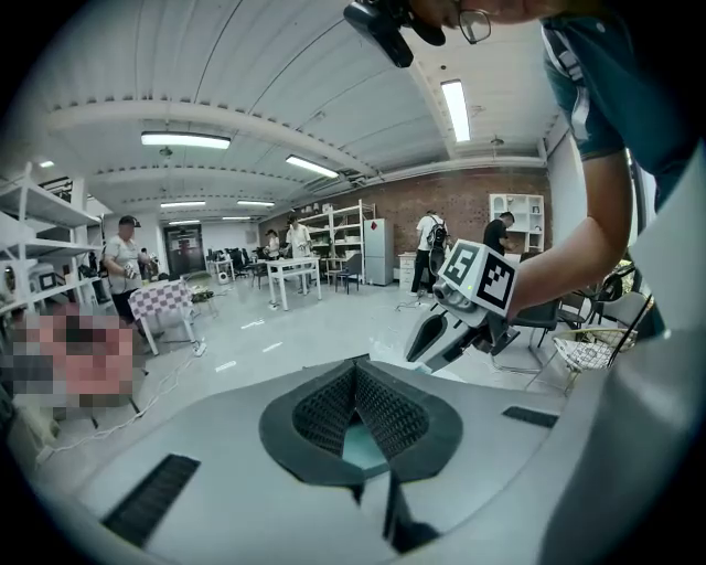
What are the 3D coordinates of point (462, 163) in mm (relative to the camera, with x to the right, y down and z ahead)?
(2287, -2405, 2691)

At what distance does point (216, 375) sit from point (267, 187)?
5119 millimetres

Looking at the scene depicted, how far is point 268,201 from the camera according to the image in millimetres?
5124

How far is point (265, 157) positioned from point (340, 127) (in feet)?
5.968

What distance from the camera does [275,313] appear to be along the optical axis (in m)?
2.651

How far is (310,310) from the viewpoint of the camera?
109.54 inches

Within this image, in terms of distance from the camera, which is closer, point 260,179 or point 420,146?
point 420,146

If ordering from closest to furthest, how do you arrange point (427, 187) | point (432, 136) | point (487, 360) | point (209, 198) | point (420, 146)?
point (487, 360) → point (432, 136) → point (420, 146) → point (427, 187) → point (209, 198)

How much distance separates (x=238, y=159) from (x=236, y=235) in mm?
3799

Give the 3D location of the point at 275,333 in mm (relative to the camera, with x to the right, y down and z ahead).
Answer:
(-1019, 721, 2011)

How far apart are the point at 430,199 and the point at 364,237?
187.4 cm

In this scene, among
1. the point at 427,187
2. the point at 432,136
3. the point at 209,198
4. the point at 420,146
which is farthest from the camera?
the point at 209,198

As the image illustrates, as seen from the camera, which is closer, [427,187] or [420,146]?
[420,146]

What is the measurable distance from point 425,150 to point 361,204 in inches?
75.61

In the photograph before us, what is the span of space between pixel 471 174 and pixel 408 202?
1.619 metres

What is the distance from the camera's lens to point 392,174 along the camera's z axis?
3633mm

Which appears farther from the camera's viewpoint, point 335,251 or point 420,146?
point 335,251

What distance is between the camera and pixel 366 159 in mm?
3433

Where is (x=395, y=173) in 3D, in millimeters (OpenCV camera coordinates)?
(1024, -2543, 3570)

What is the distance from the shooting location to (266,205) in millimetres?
5330

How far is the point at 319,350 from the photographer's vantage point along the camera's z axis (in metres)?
1.697

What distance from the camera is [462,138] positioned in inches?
71.82

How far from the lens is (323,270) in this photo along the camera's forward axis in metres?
4.825
